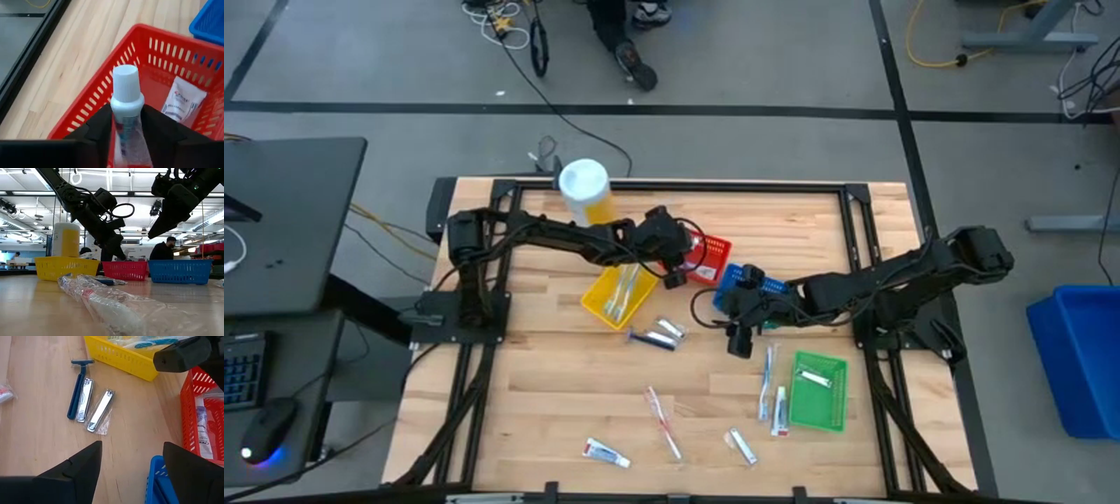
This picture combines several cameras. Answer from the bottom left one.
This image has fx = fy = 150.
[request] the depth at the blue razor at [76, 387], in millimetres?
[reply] 258 millimetres
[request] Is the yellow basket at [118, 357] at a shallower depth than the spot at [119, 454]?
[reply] No
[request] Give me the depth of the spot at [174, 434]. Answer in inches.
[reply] 9.4 inches
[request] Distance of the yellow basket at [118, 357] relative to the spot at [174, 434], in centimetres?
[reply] 15.7 centimetres
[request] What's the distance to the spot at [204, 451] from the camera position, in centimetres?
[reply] 21.5 centimetres
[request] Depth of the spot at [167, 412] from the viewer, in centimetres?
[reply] 25.5 centimetres
